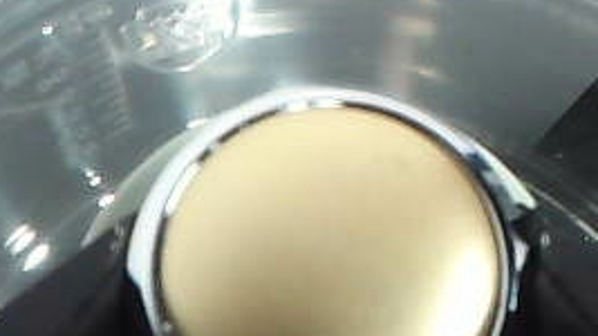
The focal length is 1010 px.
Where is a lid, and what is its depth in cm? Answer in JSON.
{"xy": [384, 54], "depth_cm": 20.5}
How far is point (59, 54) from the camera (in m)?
0.195
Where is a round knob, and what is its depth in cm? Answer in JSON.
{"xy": [334, 252], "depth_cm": 11.7}
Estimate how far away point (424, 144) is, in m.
0.123
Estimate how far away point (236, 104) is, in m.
0.203
